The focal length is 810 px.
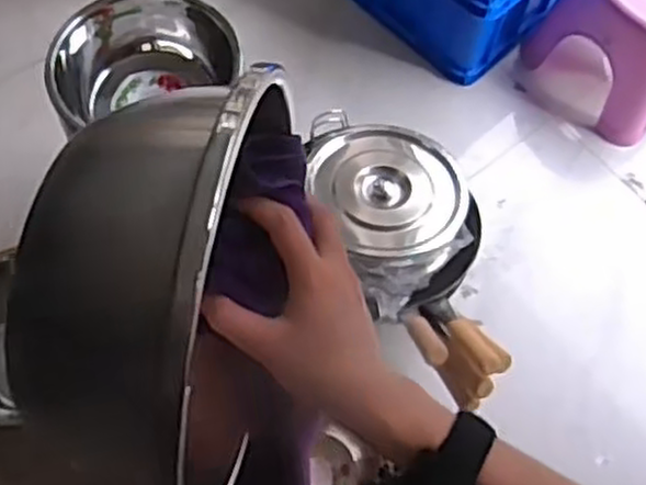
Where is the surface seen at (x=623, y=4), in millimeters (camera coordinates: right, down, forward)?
(615, -484, 1595)

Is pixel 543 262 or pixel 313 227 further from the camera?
pixel 543 262

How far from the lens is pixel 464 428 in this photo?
489 mm

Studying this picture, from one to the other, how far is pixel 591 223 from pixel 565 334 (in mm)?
244

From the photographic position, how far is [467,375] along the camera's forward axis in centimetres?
128.9

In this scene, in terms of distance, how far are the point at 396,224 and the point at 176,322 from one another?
1.167 metres

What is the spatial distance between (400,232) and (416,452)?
1.003 m

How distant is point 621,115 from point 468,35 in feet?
1.230

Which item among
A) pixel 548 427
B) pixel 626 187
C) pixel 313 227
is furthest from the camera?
pixel 626 187

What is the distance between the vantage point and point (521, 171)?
1830 millimetres

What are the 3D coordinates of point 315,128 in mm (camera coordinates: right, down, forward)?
(-13, -222, 1558)

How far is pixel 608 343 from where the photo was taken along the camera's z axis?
163.0cm

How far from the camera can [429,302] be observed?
1429mm

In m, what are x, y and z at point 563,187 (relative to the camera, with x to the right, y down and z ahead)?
(0.541, -0.128, 1.817)

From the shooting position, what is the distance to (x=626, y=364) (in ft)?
5.310

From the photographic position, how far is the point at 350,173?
143.6 cm

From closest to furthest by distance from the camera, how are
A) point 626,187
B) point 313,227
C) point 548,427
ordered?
1. point 313,227
2. point 548,427
3. point 626,187

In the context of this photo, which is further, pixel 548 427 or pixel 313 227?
pixel 548 427

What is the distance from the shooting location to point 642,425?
5.155 ft

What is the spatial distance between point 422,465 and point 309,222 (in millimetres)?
156

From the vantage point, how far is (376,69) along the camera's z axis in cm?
178.8

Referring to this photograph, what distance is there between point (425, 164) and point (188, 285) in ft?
3.853
